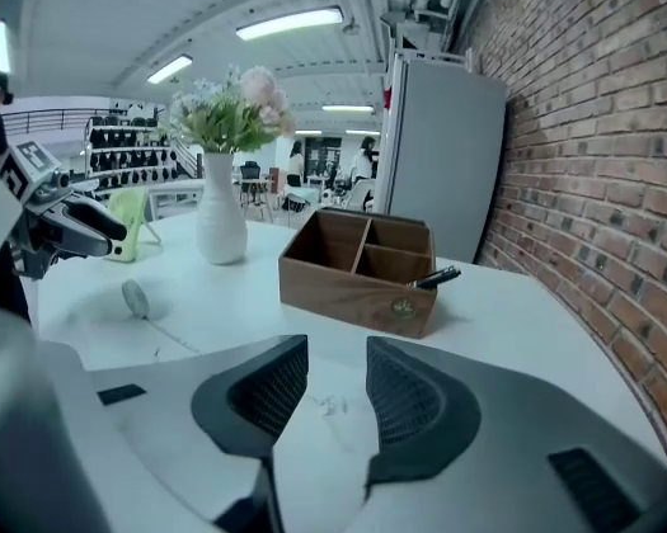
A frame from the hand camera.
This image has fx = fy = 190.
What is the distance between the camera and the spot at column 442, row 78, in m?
0.534 meters
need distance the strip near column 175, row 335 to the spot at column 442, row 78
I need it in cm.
117.0 centimeters
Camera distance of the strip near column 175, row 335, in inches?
7.6 inches
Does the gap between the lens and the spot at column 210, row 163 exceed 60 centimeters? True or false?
false
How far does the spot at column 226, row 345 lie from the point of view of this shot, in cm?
19.7 centimeters
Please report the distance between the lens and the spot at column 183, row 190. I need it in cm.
135.3 centimeters
